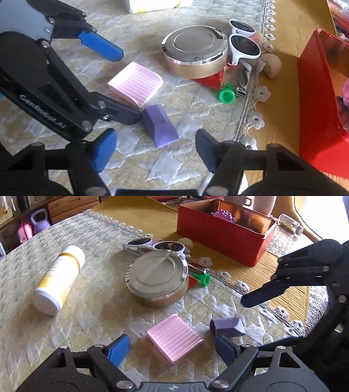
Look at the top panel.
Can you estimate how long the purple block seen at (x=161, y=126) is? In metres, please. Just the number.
0.038
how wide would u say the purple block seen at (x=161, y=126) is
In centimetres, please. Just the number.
2.3
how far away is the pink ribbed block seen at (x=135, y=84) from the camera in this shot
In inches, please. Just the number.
8.3
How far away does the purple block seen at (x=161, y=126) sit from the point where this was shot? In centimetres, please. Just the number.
17.4
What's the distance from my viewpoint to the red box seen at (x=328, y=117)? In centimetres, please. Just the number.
13.7
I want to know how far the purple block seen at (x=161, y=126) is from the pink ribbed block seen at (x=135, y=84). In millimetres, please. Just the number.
57
